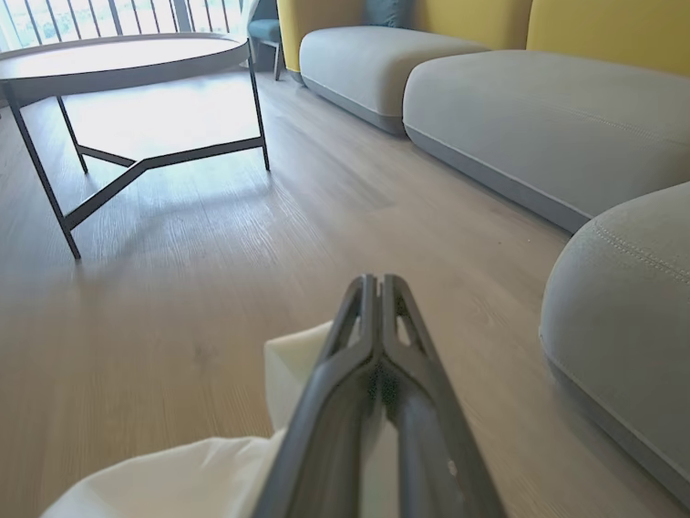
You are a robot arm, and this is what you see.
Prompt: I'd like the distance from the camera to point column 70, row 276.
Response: approx. 1181 millimetres

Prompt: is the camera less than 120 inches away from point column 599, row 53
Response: yes

